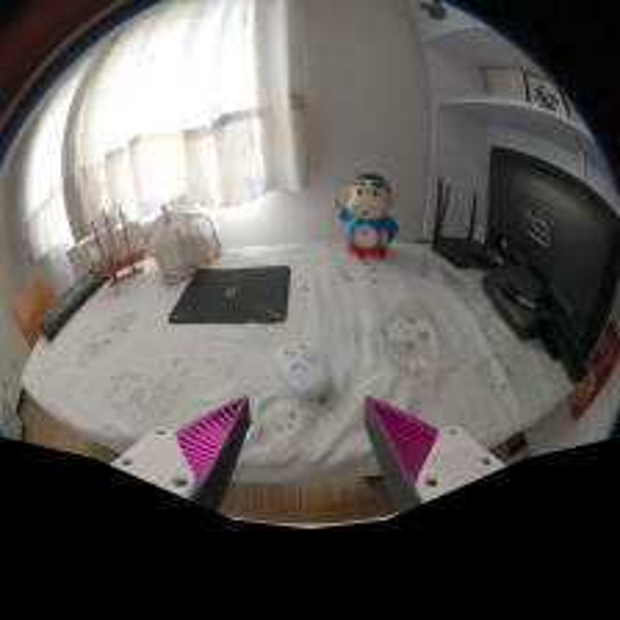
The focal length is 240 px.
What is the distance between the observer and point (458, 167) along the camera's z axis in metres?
0.68

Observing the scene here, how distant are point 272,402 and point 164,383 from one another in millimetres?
180

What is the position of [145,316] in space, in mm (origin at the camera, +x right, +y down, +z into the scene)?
(-366, 18, 446)

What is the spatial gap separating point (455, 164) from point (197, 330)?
100.0cm

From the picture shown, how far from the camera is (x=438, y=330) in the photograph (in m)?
0.40

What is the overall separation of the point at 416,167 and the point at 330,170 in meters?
0.33

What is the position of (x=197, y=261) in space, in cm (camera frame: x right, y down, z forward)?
(-29.9, -12.6, 58.7)

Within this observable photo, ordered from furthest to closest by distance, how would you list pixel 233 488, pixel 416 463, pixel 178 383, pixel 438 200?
pixel 233 488
pixel 438 200
pixel 178 383
pixel 416 463

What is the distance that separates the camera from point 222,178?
67.1 cm

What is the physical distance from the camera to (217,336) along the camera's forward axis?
407 mm

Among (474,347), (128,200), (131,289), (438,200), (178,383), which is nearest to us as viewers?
(178,383)

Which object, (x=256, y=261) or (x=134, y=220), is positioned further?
(x=134, y=220)

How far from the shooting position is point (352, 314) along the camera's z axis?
447 millimetres

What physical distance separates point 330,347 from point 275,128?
0.75 m

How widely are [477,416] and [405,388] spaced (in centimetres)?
12.7

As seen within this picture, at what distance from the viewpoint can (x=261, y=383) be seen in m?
0.33

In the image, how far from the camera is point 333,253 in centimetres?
64.6

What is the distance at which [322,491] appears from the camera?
2.629ft

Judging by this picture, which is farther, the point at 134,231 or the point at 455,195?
the point at 455,195

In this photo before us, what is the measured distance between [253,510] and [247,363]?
0.85 m

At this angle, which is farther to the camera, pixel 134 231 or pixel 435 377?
pixel 134 231

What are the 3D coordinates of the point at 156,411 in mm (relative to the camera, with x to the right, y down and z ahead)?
(-226, 150, 278)

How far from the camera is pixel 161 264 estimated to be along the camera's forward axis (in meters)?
0.55
